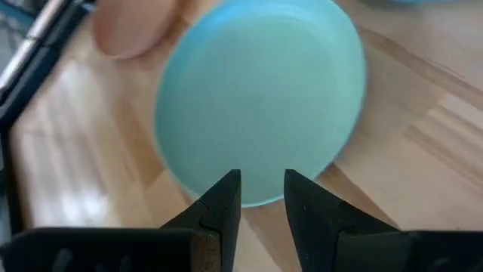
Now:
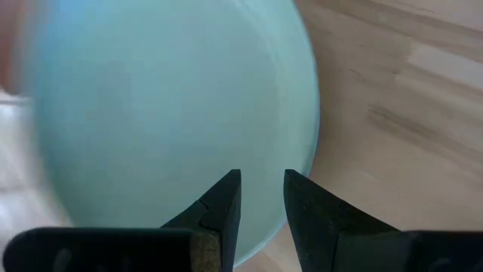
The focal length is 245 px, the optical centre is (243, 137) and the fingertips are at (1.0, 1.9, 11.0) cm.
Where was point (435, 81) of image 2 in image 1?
[455, 119]
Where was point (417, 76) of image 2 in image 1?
[444, 114]
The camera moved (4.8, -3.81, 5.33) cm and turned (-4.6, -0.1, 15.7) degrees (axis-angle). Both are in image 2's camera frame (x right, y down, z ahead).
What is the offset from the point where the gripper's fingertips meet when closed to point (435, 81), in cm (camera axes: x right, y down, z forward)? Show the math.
Same point in image 1: (455, 119)
Lens distortion: small
Without the rotation = (455, 119) rotated by (4.6, 0.1, -15.7) degrees = (444, 41)
Shift in y = 41 - 81 = -40 px
Pixels from centre = 41 - 137 = -96 px
Depth = (focal length * move down - pixels from centre * move ahead) / shift = (245 * (-3.81) - (-96) * 5.33) / (-40) = (-933.45 - (-511.68)) / (-40) = -421.77 / (-40) = 10.5 cm
Right of the camera = (x - centre x) * depth / focal length = (435 - 243) * 10.5 / 245 = 8.2 cm
Down from the camera = (y - centre y) * depth / focal length = (81 - 137) * 10.5 / 245 = -2.4 cm
Offset = (right, down, depth) - fingertips = (8.2, -2.4, 10.5) - (1.0, 1.9, 11.0) = (7.2, -4.3, -0.5) cm
Between the fingers? no
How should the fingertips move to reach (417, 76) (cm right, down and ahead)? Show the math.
Same point in image 1: (444, 114)
Lens distortion: small
Without the rotation = (444, 114) rotated by (4.6, 0.1, -15.7) degrees = (432, 39)
Shift in y = 39 - 76 = -37 px
Pixels from centre = 39 - 137 = -98 px
Depth = (focal length * move down - pixels from centre * move ahead) / shift = (245 * (-3.81) - (-98) * 5.33) / (-37) = (-933.45 - (-522.34)) / (-37) = -411.11 / (-37) = 11.1 cm
Right of the camera = (x - centre x) * depth / focal length = (417 - 243) * 11.1 / 245 = 7.9 cm
Down from the camera = (y - centre y) * depth / focal length = (76 - 137) * 11.1 / 245 = -2.8 cm
Offset = (right, down, depth) - fingertips = (7.9, -2.8, 11.1) - (1.0, 1.9, 11.0) = (6.9, -4.7, 0.1) cm
Between the fingers? no
